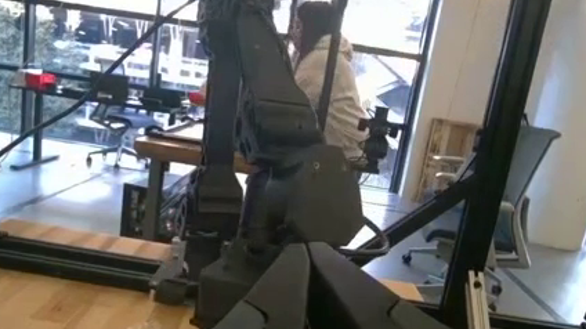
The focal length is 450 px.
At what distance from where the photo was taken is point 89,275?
24.55 inches

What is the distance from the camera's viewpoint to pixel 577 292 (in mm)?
3287

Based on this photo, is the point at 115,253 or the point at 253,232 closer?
the point at 253,232

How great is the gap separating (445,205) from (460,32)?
3.836m

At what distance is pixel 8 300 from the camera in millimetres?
539

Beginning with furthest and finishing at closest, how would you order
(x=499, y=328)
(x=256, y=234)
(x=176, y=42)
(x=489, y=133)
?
(x=176, y=42)
(x=499, y=328)
(x=489, y=133)
(x=256, y=234)

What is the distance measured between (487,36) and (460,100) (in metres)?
0.574

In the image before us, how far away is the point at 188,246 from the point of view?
0.617m

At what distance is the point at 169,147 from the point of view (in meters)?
1.897

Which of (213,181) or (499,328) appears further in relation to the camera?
(499,328)

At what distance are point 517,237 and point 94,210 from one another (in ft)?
9.147

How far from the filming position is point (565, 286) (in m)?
3.347

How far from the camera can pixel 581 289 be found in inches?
131.11

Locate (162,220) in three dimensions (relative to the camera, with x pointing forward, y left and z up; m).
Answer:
(2.069, 0.617, -0.264)

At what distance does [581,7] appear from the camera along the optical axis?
3896mm

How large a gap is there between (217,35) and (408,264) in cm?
289.6

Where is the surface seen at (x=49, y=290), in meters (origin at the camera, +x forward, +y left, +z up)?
(0.582, 0.332, -0.172)

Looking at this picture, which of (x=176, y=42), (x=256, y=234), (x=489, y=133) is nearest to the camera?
(x=256, y=234)

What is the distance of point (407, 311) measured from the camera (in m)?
0.070

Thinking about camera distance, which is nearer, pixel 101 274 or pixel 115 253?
pixel 101 274

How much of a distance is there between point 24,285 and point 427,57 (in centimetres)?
402.2

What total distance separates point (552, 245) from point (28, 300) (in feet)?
14.784

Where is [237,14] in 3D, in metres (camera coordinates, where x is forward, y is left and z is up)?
(0.506, 0.064, 0.168)
